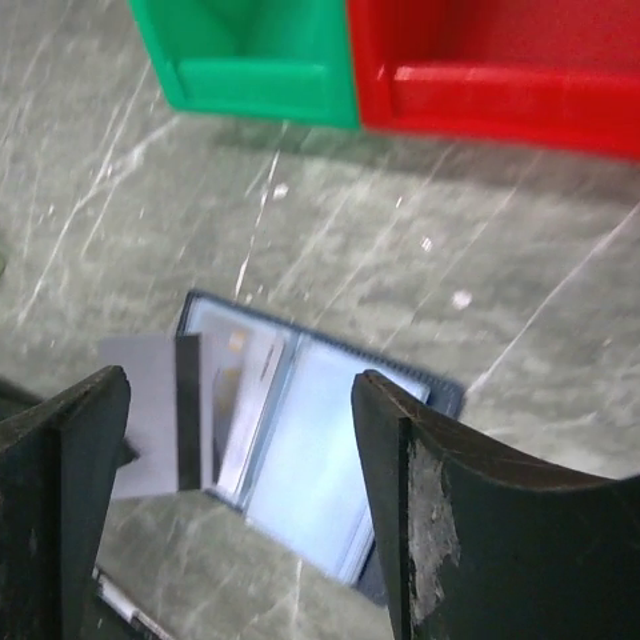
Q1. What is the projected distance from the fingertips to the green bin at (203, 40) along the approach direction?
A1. 8.4 in.

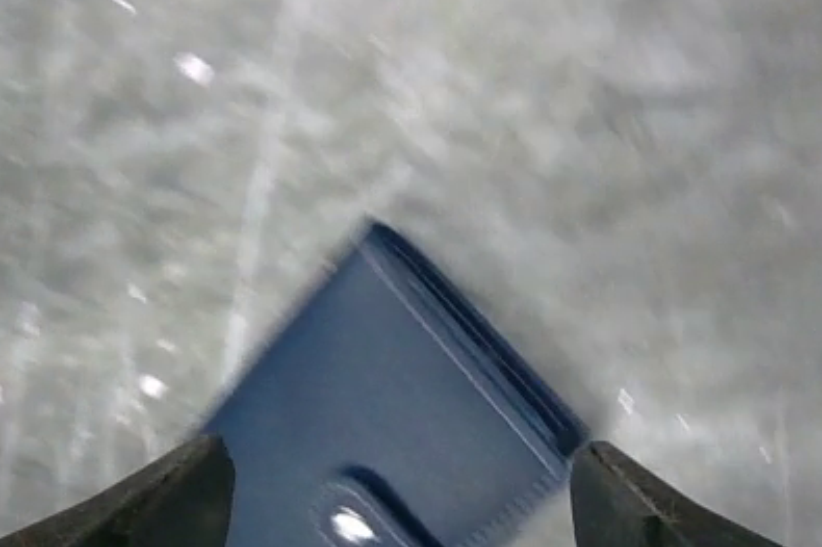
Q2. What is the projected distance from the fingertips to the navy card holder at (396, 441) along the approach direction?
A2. 1.1 in.

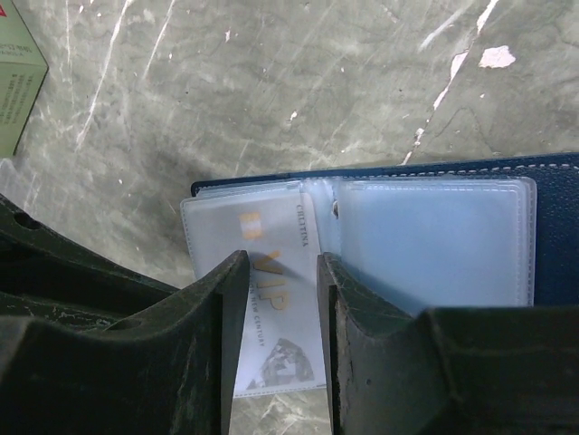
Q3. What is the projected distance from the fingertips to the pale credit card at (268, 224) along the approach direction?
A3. 0.5 in.

